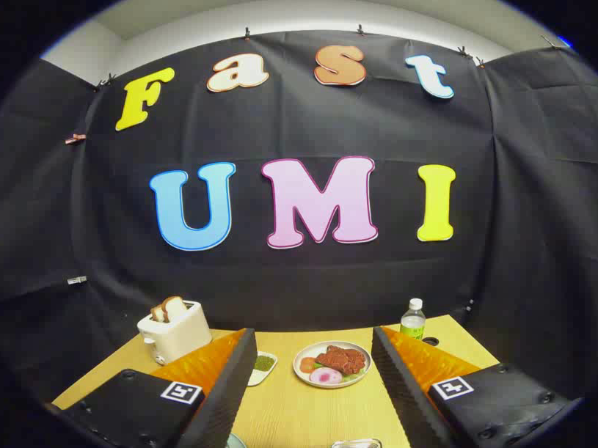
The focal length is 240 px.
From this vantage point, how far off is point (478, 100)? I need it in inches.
26.5
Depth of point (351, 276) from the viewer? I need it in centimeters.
73.0
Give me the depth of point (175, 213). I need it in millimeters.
728
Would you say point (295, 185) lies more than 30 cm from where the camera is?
yes
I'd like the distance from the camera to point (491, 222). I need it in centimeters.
72.9
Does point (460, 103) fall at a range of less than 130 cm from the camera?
yes
